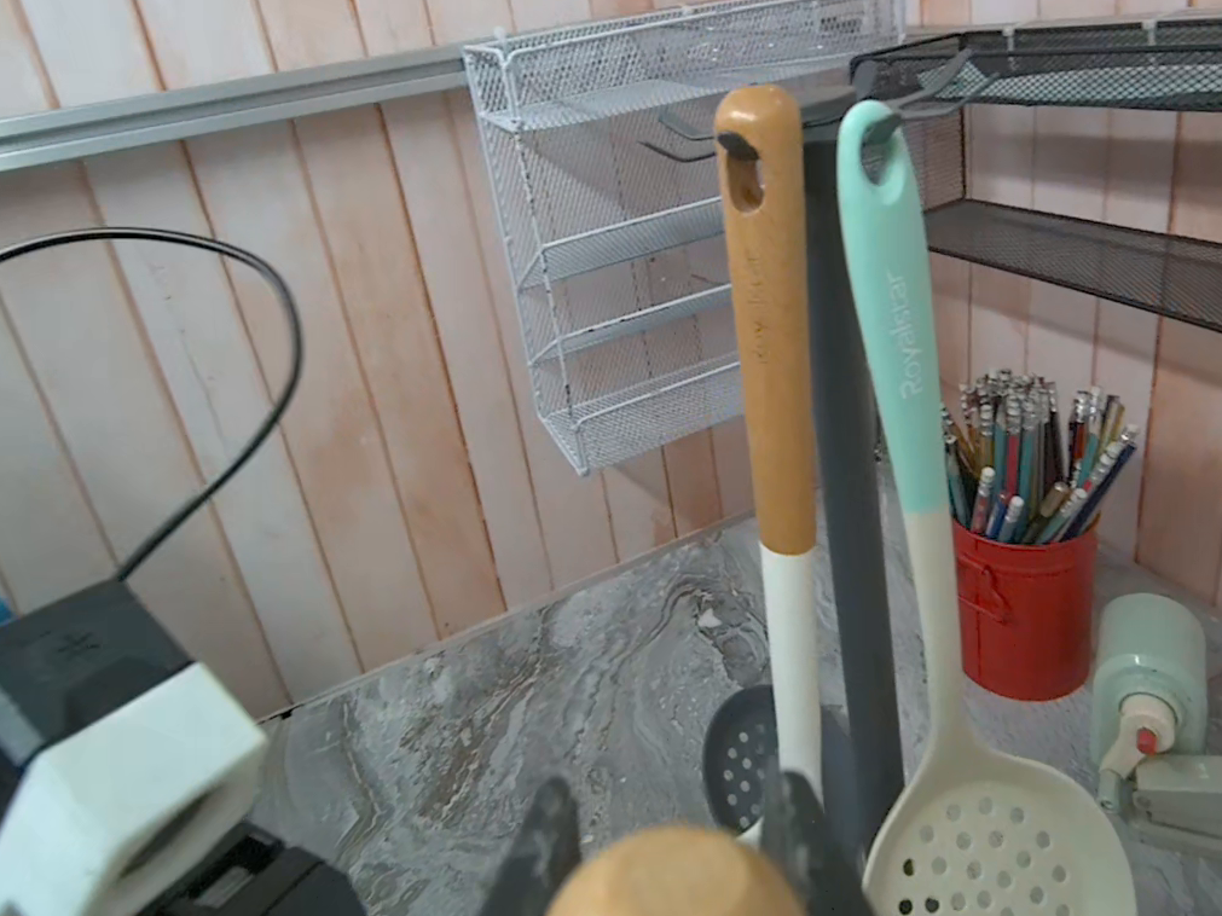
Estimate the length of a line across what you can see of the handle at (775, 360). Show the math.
Actual size ~ 12.5 cm
Edges: (755, 86), (790, 555)
Size in the image = sqrt((790 - 755)**2 + (555 - 86)**2) = 470 px
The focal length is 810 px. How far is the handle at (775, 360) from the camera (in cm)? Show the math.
Depth = focal length * actual size / size in the image = 810 * 12.5 / 470 = 21.5 cm
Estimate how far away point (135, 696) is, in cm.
13.7
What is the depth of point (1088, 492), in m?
0.49
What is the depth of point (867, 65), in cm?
61.6
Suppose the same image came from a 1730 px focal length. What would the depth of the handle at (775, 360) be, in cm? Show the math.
Depth = focal length * actual size / size in the image = 1730 * 12.5 / 470 = 46.0 cm
